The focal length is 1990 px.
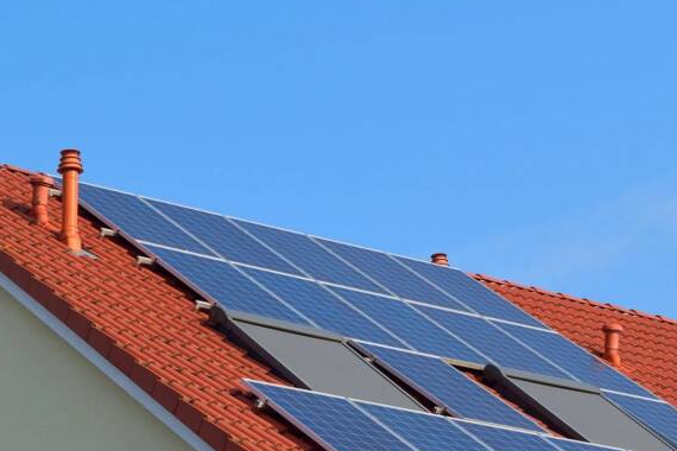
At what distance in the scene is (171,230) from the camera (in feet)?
60.5

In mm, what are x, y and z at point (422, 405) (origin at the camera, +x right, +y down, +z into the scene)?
(660, 1418, 15655)

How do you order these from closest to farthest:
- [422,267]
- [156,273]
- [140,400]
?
1. [140,400]
2. [156,273]
3. [422,267]

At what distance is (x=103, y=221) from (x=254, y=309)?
7.45 ft

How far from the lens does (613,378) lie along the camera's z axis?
1952cm

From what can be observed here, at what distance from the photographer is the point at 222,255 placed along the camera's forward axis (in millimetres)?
18056

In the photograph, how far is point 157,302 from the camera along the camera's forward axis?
16450 millimetres

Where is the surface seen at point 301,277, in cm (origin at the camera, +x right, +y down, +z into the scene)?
(-34, 47, 1814)

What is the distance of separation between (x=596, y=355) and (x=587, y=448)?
4458mm

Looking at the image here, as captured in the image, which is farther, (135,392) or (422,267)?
(422,267)

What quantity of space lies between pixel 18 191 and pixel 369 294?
349 cm

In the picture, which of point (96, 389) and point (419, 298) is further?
point (419, 298)

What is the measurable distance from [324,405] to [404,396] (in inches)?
43.3

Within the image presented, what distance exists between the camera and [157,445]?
1433 centimetres

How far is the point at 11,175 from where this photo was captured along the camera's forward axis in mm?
19507

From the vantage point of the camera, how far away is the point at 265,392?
1465cm

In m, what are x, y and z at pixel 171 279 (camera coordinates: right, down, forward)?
(-1.44, 0.47, 17.14)

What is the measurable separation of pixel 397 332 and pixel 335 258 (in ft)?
7.26

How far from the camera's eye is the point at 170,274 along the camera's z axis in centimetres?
1717

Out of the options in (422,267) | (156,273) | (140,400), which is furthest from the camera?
(422,267)

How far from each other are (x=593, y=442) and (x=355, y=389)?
2433mm

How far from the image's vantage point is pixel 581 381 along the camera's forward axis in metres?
18.6

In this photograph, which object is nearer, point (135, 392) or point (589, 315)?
point (135, 392)
